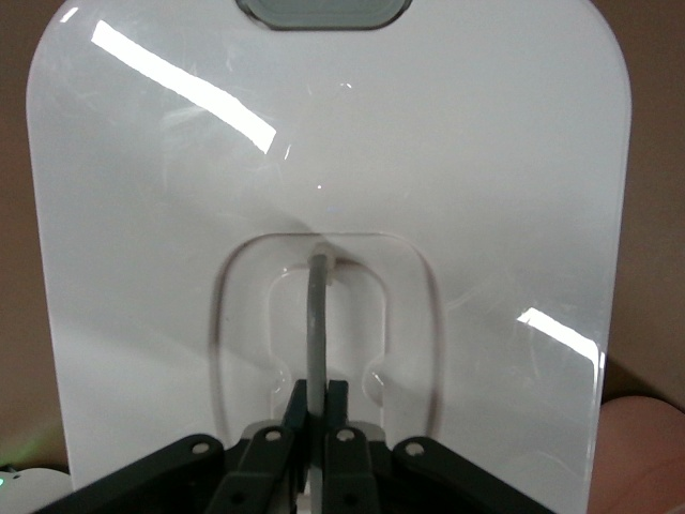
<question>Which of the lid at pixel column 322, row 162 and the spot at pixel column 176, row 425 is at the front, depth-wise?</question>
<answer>the lid at pixel column 322, row 162</answer>
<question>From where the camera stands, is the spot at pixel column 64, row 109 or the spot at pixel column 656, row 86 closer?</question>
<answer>the spot at pixel column 64, row 109</answer>
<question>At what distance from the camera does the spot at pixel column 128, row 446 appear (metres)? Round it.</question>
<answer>0.19 metres</answer>
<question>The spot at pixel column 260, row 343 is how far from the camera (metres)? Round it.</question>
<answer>0.17 metres</answer>
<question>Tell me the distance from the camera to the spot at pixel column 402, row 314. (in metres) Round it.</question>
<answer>0.17 metres</answer>
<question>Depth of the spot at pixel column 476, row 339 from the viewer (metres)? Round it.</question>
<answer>0.17 metres</answer>
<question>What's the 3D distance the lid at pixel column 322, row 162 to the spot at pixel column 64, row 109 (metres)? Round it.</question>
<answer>0.09 metres</answer>
